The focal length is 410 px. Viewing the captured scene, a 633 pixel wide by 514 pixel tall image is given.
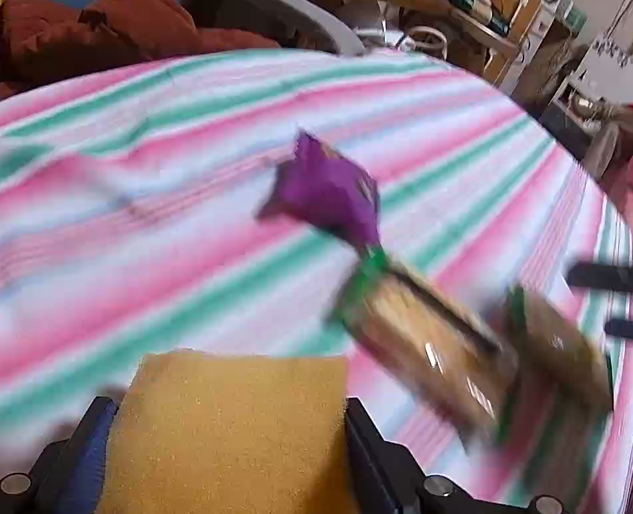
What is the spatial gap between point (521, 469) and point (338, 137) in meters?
0.251

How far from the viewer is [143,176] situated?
20.8 cm

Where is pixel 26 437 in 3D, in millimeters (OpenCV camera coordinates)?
(-103, 66, 111)

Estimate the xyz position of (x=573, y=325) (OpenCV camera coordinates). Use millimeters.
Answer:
(181, 41, 240)

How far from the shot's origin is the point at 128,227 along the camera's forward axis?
18.5 centimetres

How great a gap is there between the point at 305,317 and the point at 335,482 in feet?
0.351

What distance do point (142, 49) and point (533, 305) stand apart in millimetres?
346

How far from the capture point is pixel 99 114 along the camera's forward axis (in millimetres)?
227

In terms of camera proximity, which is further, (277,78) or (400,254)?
(277,78)

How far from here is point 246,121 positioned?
272 mm

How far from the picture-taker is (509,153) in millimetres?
428

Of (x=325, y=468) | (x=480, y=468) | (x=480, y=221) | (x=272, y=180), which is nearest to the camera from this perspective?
(x=325, y=468)

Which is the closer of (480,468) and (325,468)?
(325,468)

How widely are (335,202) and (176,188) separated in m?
0.088

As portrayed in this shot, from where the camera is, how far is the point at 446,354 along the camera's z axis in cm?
18.9

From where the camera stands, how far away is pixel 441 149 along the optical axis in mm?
354

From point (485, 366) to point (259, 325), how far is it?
11.5cm

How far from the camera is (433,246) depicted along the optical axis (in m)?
0.265

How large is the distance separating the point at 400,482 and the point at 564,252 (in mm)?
351

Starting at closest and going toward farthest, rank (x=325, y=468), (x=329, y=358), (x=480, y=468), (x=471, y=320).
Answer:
(x=325, y=468)
(x=329, y=358)
(x=480, y=468)
(x=471, y=320)

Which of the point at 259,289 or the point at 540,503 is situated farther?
the point at 259,289

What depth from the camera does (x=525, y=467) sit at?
183mm

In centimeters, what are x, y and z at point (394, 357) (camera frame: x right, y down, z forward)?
(4.0, 4.9, 19.7)
